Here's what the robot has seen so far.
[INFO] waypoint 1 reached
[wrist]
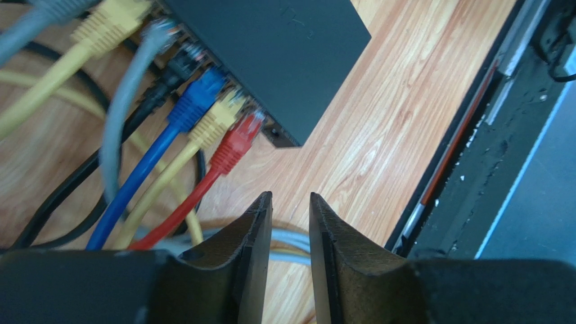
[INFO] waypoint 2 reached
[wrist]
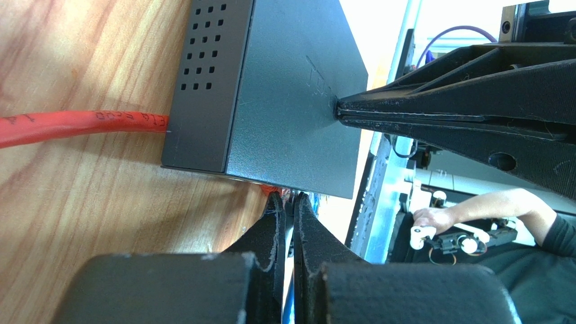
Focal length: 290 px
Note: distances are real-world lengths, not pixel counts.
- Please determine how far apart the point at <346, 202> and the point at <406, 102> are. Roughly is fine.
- 22 cm
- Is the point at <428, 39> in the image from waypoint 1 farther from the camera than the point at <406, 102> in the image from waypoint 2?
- Yes
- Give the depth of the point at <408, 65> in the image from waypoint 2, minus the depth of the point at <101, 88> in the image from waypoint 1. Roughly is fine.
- 36 cm
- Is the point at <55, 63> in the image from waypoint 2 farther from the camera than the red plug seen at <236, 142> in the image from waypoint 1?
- No
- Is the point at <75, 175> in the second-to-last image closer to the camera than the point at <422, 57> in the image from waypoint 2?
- Yes
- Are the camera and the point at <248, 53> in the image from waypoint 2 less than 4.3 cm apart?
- No
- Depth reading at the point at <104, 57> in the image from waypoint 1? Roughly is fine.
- 16 cm
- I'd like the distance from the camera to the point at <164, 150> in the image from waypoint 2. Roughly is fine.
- 10 cm
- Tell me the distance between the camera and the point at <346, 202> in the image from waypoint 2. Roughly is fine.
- 35 cm
